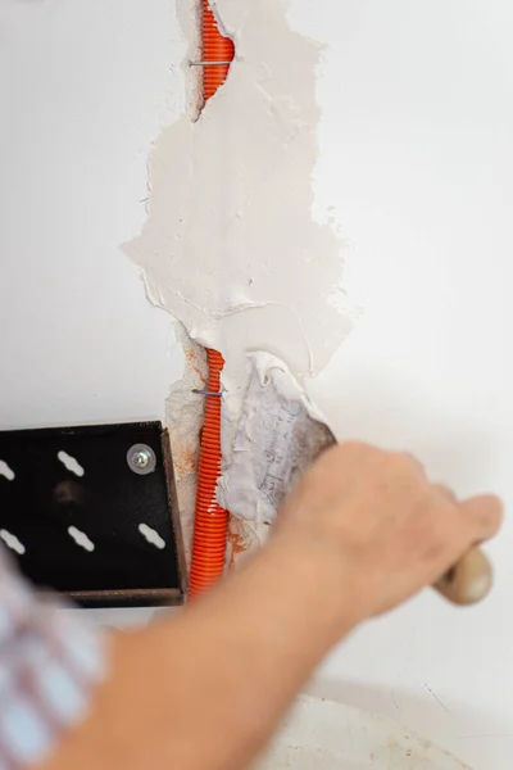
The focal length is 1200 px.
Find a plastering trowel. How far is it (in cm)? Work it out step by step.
Position in the image: (293, 451)
Edge pixels: (241, 415), (480, 599)
Size in the image = √((480 − 241)² + (599 − 415)²) = 302 px
True size ≈ 18.0 cm
Depth = focal length × true size ÷ size in the image = 1200 × 18.0 ÷ 302 = 71.5 cm
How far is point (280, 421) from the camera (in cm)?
71.1
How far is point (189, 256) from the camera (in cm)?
71.7
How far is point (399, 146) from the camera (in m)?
0.67
